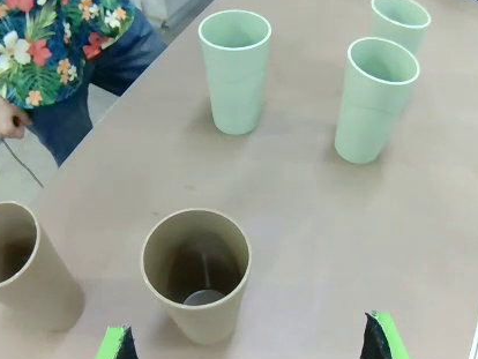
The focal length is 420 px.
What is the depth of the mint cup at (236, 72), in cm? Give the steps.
Physical size ≈ 7.3 cm
Opposite edges: (207, 72), (266, 72)
Size in pixels = 266 − 207 = 59 px
Depth = focal length × physical size / size in pixels = 420 × 7.3 / 59 = 52.0 cm
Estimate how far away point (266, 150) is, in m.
0.576
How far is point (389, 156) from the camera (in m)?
0.562
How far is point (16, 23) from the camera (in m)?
0.605
